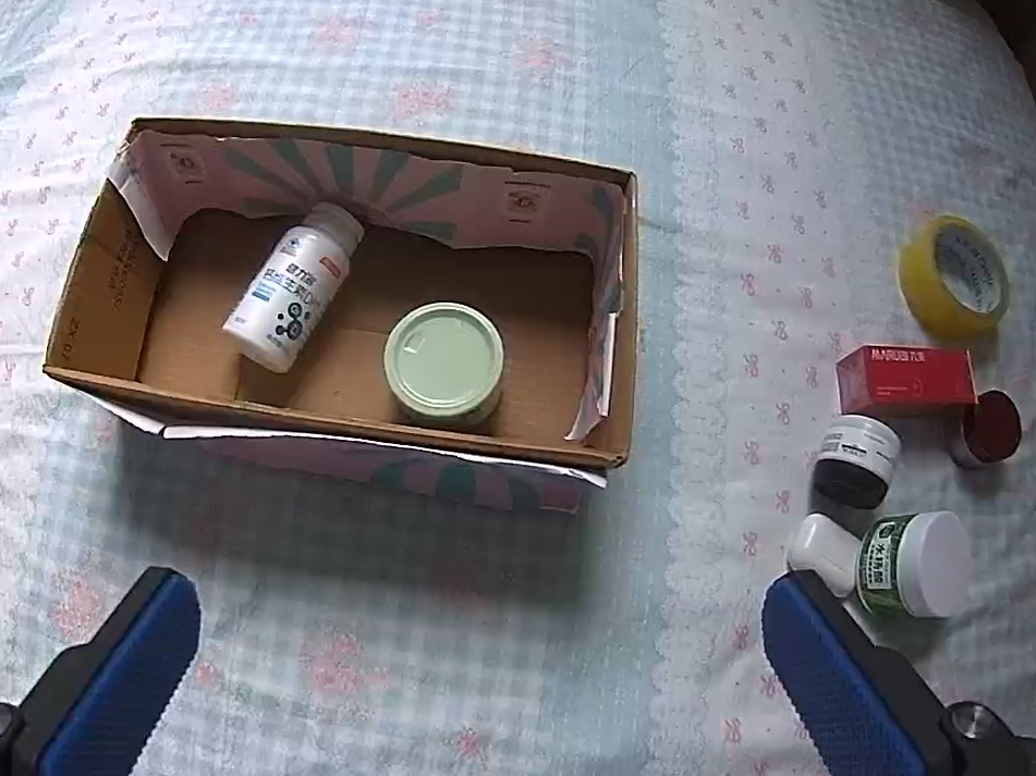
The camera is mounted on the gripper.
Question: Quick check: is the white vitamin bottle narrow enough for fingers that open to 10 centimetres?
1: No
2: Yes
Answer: 2: Yes

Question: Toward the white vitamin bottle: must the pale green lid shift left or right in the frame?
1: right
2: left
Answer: 2: left

